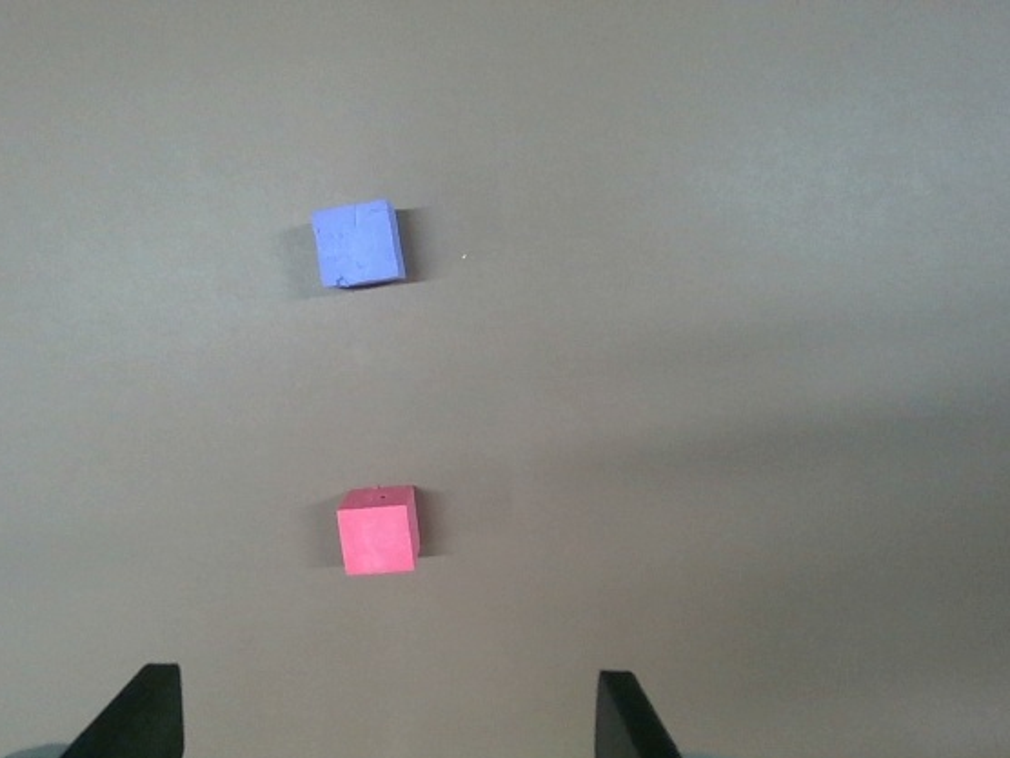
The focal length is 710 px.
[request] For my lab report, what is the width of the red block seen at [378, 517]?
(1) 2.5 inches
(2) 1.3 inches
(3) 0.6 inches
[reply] (1) 2.5 inches
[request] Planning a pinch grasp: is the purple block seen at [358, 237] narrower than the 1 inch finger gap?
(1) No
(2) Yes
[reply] (1) No
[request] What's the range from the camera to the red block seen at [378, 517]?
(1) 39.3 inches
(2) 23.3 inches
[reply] (2) 23.3 inches
